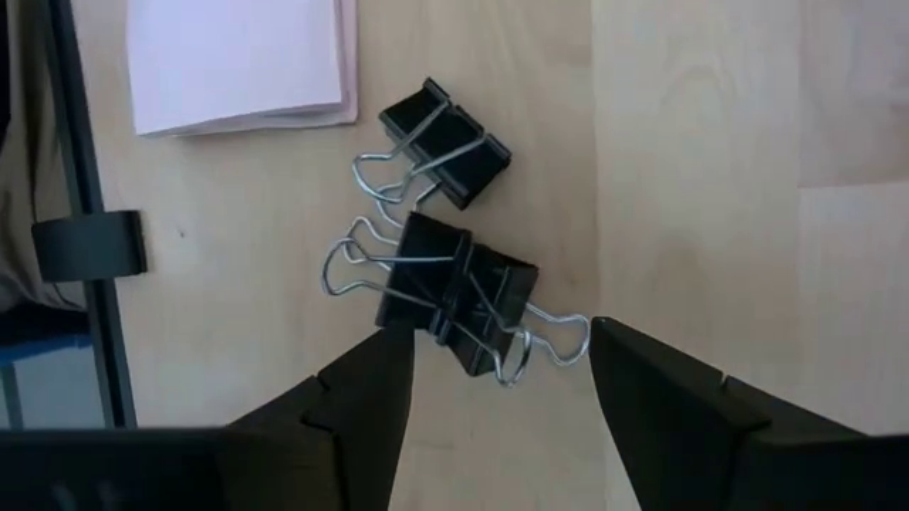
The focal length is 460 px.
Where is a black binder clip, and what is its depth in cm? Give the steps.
Position in the image: (459, 155)
Edges: (379, 118), (470, 202)
Size in pixels = sqrt((470 - 379)^2 + (202 - 118)^2) = 124 px
Real size: about 3.3 cm
Distance = focal length * real size / size in pixels = 460 * 3.3 / 124 = 12.2 cm
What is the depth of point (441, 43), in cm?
12.7
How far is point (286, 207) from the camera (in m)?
0.15
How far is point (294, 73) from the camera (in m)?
0.13
